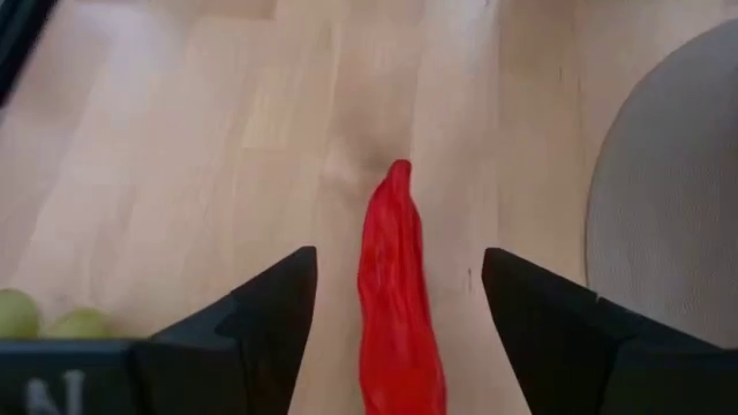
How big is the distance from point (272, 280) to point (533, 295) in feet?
0.188

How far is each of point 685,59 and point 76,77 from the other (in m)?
0.362

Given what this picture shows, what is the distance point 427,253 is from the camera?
18.5 cm

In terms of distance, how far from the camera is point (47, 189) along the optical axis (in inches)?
7.69

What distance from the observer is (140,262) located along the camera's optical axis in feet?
0.600

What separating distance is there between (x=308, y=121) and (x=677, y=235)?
0.656ft

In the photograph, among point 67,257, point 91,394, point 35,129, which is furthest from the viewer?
point 35,129

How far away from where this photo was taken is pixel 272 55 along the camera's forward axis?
0.734 feet

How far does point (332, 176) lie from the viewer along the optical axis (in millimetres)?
198

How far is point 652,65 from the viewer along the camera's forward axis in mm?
221

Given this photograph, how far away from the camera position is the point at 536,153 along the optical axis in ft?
0.665

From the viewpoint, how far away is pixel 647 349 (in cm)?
5.8

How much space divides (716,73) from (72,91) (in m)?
0.377

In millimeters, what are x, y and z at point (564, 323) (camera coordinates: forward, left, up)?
(71, -37, -22)

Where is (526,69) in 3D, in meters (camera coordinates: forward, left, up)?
(0.221, -0.094, 0.081)

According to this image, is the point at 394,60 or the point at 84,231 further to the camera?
the point at 394,60

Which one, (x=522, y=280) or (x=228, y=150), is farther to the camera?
(x=228, y=150)
